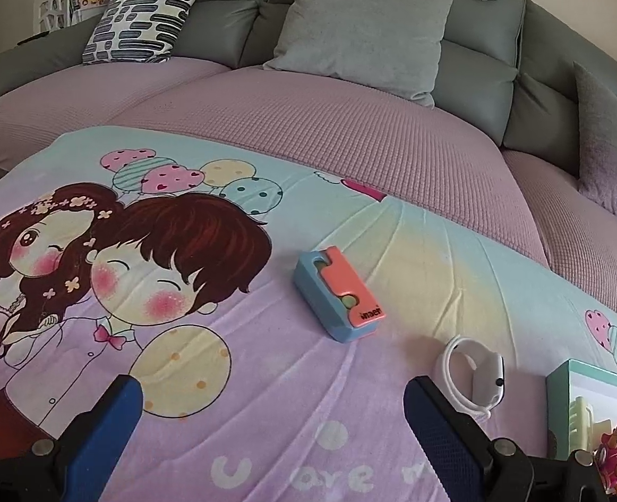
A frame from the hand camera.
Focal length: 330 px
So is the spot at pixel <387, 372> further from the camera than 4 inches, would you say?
Yep
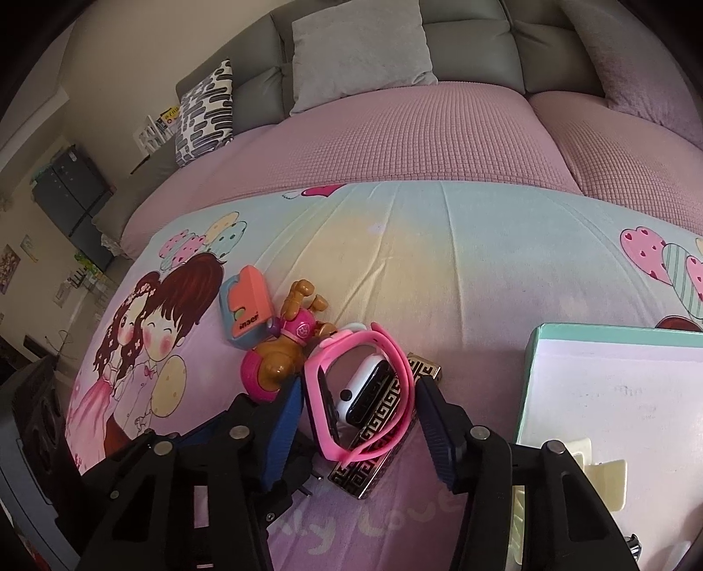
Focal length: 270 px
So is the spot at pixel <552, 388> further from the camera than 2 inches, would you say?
Yep
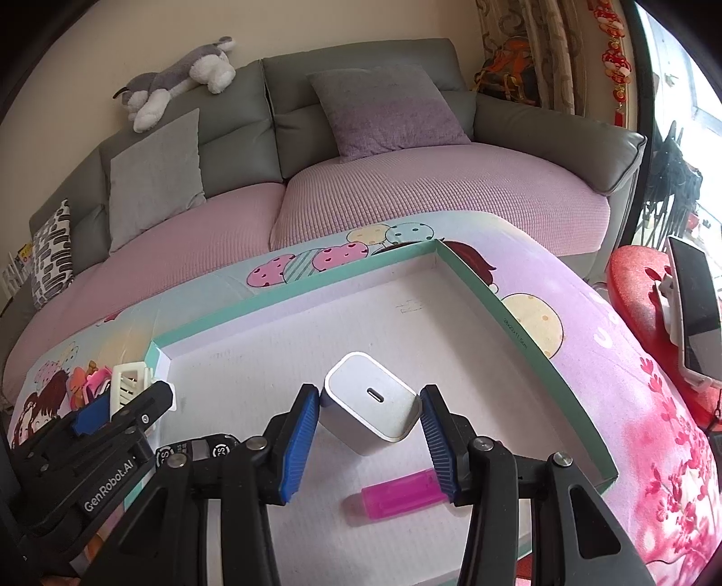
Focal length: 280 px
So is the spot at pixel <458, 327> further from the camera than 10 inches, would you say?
Nope
